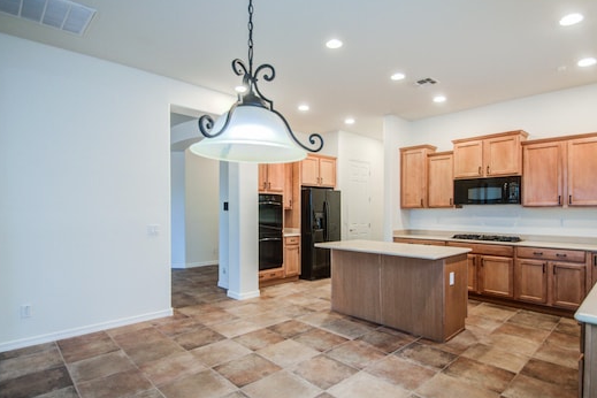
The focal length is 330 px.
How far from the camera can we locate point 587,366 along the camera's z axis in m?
1.28

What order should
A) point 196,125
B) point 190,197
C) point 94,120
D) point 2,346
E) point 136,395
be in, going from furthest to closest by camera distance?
1. point 190,197
2. point 196,125
3. point 94,120
4. point 2,346
5. point 136,395

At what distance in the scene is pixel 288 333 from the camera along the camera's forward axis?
3.53 m

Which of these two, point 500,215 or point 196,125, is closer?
point 500,215

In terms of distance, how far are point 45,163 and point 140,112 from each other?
1.13 metres

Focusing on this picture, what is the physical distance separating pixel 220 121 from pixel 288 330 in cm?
254

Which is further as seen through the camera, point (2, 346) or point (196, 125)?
point (196, 125)

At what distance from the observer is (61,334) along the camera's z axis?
11.0 feet

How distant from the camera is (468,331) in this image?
11.6ft

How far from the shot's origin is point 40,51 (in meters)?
3.37

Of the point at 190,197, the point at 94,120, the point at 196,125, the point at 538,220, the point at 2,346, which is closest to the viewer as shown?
the point at 2,346

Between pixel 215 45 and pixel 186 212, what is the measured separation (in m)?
4.80

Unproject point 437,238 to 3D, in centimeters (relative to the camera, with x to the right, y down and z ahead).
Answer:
(216, 62, 511)

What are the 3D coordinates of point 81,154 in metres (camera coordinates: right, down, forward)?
(-2.30, -0.46, 3.55)

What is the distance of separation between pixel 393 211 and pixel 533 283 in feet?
7.33

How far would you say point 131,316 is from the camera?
150 inches

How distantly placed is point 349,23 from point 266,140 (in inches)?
70.3

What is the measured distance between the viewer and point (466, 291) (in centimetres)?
363

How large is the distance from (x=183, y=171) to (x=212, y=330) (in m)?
4.68

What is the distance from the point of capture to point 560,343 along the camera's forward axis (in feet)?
10.5

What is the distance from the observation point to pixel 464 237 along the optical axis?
16.7 ft

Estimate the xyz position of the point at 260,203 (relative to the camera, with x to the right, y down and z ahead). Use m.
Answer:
(-0.63, 0.07, 5.50)

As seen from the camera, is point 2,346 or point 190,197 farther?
point 190,197
